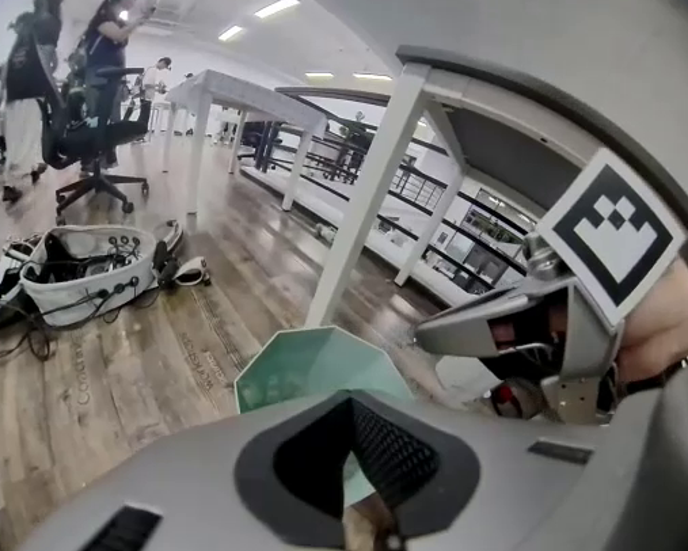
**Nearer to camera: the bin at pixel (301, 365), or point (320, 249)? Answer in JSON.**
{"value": "bin at pixel (301, 365)"}

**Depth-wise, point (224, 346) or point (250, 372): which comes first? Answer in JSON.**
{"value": "point (250, 372)"}

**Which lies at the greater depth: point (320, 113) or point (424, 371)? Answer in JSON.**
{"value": "point (320, 113)"}

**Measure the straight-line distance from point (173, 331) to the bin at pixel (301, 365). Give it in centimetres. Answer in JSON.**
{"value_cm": 40.8}

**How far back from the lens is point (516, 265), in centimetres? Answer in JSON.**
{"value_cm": 89.1}

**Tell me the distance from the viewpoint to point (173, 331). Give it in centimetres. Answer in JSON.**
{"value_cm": 44.0}

